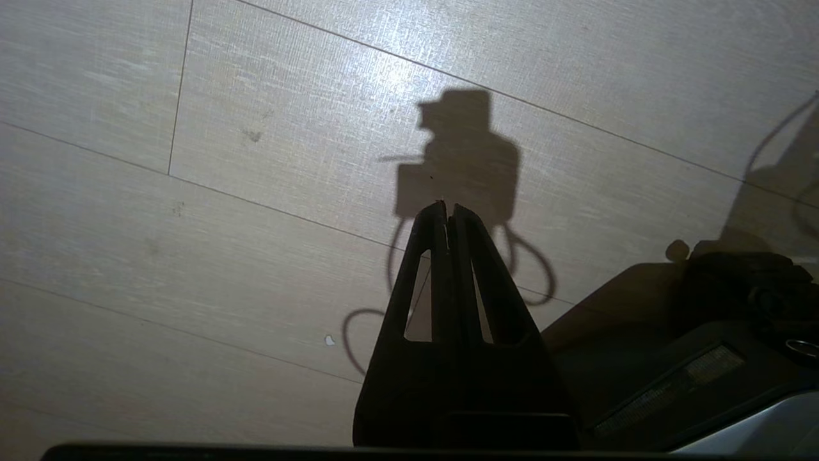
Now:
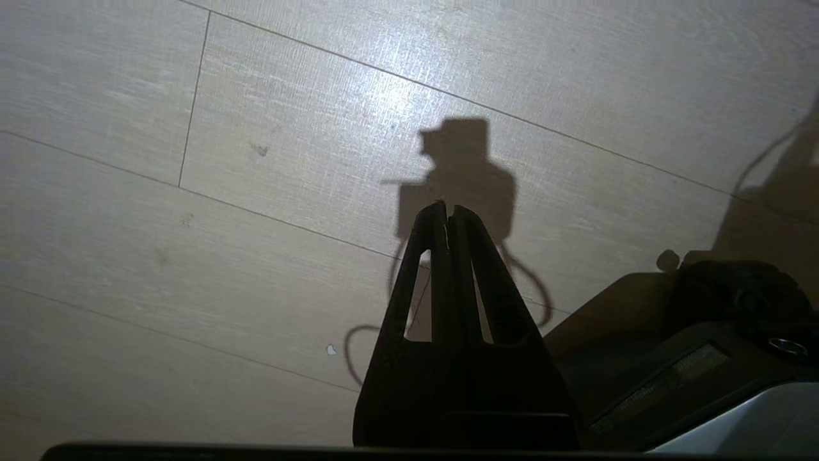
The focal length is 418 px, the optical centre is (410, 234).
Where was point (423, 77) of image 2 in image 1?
[424, 57]
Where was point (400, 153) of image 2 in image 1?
[400, 139]
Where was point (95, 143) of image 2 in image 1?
[78, 128]
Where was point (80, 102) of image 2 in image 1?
[60, 84]
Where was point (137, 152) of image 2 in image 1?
[123, 138]
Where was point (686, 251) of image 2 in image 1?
[696, 241]
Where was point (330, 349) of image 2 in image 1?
[329, 340]
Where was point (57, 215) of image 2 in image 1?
[43, 204]
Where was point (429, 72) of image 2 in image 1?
[431, 51]
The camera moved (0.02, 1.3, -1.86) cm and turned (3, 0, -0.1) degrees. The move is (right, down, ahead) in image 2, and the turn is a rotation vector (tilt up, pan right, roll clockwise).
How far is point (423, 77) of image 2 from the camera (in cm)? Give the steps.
Match in image 1: (424, 57)
Lens distortion: small
Corrected for the turn = (424, 57) rotated by (-3, 0, 0.1) degrees = (424, 82)
Disparity in y = 82 − 77 = 5 px, too small to triangulate
Depth ≈ 44.8 cm
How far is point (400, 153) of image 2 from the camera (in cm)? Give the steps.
Match in image 1: (400, 139)
Lens distortion: small
Corrected for the turn = (400, 139) rotated by (-3, 0, 0.1) degrees = (400, 162)
Disparity in y = 162 − 153 = 9 px, too small to triangulate
Depth ≈ 47.1 cm
